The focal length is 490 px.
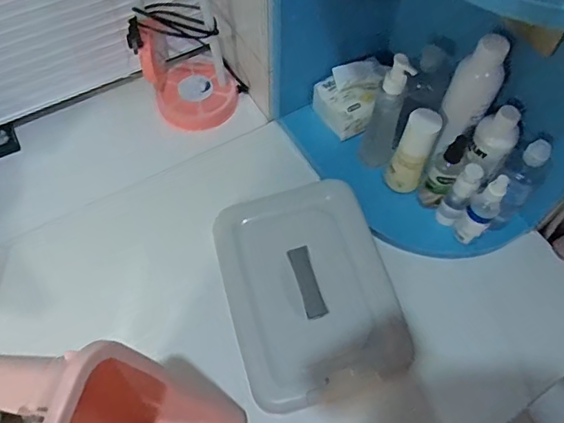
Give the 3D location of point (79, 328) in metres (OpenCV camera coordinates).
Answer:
(-0.262, 0.153, 0.656)

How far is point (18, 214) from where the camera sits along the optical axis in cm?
71.1

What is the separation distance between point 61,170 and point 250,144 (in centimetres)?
28.2

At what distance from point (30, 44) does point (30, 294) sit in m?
0.356

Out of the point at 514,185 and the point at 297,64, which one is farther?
the point at 297,64

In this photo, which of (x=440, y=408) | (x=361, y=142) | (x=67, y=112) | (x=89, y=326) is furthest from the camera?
(x=67, y=112)

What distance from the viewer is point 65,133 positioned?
31.17 inches

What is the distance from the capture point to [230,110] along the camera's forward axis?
813 mm

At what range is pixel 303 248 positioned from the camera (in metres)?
0.668

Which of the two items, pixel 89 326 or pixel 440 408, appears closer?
pixel 440 408

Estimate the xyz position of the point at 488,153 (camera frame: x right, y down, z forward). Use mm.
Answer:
(266, -75, 624)

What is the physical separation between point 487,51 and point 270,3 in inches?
10.72

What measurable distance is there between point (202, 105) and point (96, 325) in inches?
14.46

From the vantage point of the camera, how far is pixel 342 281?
646 mm

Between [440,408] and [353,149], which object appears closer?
[440,408]

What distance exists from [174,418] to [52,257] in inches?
10.90

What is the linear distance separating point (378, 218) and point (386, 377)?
0.825 ft

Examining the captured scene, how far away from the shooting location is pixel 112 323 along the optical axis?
0.662 meters

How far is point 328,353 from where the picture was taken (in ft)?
1.995

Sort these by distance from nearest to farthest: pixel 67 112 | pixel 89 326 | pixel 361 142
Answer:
pixel 89 326, pixel 361 142, pixel 67 112

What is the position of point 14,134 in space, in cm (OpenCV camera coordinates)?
(-41.4, -12.0, 78.9)

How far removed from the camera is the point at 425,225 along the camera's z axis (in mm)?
714

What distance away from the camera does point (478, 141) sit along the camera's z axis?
634 mm
